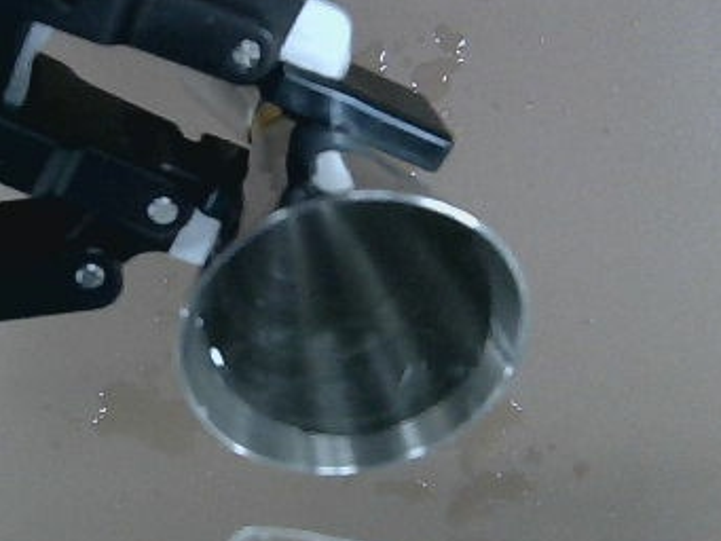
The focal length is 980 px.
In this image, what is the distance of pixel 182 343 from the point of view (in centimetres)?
12.6

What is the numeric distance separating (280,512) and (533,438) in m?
0.120

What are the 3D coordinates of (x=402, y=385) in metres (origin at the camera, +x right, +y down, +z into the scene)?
(0.006, 0.016, 0.142)

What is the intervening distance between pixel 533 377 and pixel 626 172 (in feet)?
0.318

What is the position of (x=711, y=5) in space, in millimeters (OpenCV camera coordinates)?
(128, -98, 375)

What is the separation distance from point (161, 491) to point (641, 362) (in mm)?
220

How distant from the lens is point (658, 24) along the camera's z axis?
1.236 ft

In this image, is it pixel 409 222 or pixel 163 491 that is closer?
pixel 409 222

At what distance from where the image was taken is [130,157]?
0.528ft

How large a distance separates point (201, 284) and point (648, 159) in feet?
0.997

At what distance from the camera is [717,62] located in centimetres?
38.5

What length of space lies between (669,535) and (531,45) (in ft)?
0.798

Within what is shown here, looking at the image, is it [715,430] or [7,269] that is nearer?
[7,269]

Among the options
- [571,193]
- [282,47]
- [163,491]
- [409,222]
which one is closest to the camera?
[409,222]

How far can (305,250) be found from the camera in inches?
5.25

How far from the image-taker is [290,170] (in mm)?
147

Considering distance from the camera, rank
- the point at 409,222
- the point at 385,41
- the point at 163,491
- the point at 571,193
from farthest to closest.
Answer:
the point at 163,491
the point at 571,193
the point at 385,41
the point at 409,222

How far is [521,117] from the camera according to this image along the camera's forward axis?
1.271ft

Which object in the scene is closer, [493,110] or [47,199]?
[47,199]

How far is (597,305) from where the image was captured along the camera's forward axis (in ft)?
1.391

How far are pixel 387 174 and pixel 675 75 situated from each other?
0.285 metres

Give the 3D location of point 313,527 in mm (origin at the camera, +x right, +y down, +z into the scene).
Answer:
(-22, 120, 460)

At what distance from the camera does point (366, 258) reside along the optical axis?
5.28 inches
